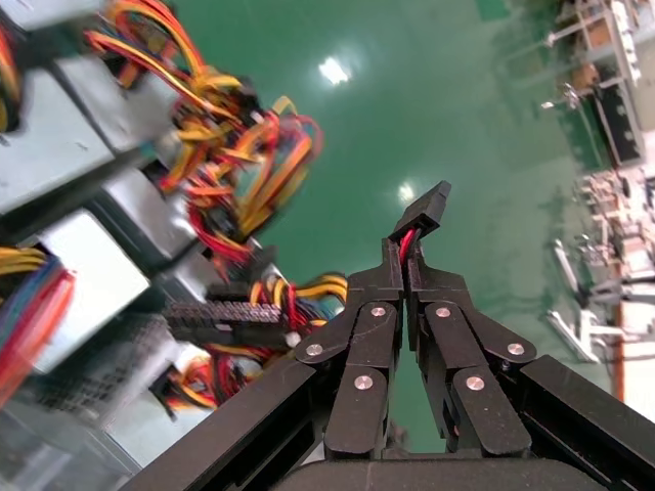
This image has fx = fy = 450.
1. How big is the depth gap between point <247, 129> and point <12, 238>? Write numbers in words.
Two inches.
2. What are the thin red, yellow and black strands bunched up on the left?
They are bundles of electrical cables.
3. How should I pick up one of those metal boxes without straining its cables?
Grip the casing, not the cables.
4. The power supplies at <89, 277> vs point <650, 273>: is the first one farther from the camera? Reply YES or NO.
NO.
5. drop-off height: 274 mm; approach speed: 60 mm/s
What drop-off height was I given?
The drop-off height is 274 mm.
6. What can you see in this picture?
I can see a black gripper, metal boxes with bundles of colorful cables, a shiny green floor, and some equipment on the right.
